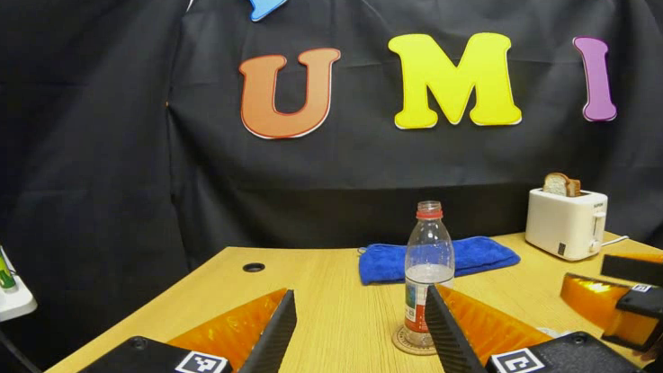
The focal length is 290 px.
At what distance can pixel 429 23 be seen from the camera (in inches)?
24.29

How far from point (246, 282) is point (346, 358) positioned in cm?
30.4

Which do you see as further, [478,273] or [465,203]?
[465,203]

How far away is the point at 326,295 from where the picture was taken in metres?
0.482

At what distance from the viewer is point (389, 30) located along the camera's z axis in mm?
643

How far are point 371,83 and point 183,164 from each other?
22.83 inches

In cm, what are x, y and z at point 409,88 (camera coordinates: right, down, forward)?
(18.8, -27.4, 64.9)

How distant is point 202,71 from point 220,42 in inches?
4.66

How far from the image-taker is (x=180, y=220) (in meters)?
0.748

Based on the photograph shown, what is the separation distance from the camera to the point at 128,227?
621mm

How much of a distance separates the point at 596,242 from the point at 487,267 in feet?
0.894

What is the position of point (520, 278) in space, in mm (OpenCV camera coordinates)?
(348, 204, 432)

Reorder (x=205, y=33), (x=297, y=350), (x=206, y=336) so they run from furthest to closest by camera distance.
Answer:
(x=205, y=33)
(x=297, y=350)
(x=206, y=336)

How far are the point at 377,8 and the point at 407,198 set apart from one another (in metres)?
0.595

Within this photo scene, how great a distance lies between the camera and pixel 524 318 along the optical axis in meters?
0.308

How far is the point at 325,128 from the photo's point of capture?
69.8cm

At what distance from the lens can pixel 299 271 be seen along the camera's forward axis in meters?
0.591

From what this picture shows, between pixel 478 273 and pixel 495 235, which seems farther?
pixel 495 235

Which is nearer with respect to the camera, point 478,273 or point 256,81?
point 478,273

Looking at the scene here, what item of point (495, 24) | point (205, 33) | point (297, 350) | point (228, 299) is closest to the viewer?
point (297, 350)

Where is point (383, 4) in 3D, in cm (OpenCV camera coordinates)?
(12.9, -57.5, 64.0)

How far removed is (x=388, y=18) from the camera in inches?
25.25

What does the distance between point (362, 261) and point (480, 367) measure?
0.553m
